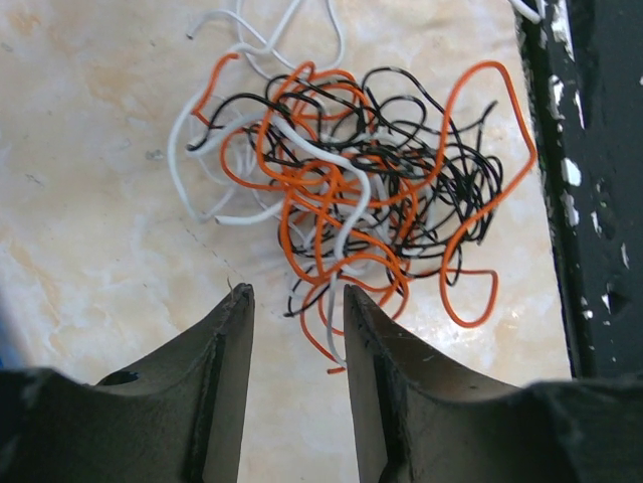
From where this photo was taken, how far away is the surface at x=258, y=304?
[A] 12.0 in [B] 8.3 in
B
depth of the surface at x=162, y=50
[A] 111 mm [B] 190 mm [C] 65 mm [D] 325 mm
B
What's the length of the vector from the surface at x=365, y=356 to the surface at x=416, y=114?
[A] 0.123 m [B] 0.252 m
A
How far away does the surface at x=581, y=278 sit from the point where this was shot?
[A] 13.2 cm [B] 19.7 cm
B
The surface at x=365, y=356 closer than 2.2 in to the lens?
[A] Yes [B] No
B
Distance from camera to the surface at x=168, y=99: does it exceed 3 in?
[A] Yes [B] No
A
